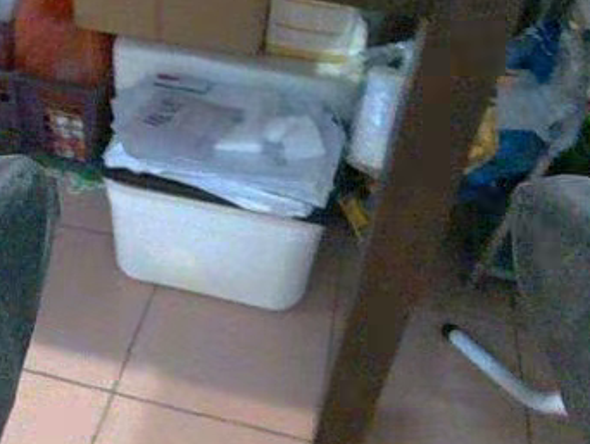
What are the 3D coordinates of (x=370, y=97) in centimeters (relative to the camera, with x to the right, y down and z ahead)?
(10.3, -17.1, 96.4)

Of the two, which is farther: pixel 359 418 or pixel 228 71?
pixel 228 71

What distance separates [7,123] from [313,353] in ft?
2.150

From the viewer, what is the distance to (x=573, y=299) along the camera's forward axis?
0.091m

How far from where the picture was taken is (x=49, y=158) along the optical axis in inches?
47.72

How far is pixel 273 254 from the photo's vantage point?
0.951 metres

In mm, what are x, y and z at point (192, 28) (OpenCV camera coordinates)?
(-153, -289, 1016)

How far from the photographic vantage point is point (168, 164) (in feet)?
2.918

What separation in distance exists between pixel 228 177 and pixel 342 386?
0.937 feet

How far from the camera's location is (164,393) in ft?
3.091

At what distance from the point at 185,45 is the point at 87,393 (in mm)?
516

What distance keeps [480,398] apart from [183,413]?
0.402m

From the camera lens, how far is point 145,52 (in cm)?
103.0

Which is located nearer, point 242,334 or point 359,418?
point 359,418

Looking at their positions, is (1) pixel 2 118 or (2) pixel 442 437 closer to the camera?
(2) pixel 442 437

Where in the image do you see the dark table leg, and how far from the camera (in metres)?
[411,178], 0.603 metres

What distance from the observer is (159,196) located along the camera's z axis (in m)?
0.915

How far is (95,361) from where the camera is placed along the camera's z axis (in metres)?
0.957
